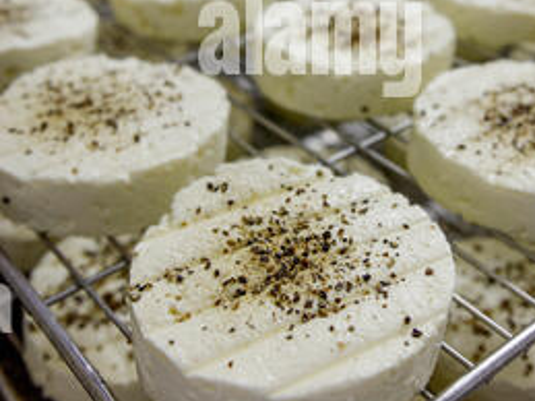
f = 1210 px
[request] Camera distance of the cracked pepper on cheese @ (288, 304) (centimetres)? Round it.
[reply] The depth is 45 centimetres.
